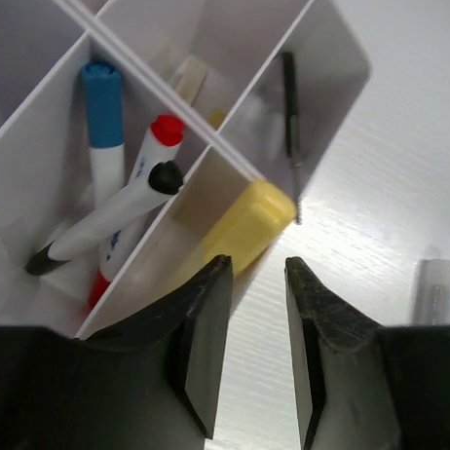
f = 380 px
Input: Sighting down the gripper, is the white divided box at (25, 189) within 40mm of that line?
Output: no
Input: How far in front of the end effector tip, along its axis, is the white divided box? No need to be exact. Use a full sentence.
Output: Projected onto the approach axis, the distance from the fingertips to the white divided box comes to 20mm.
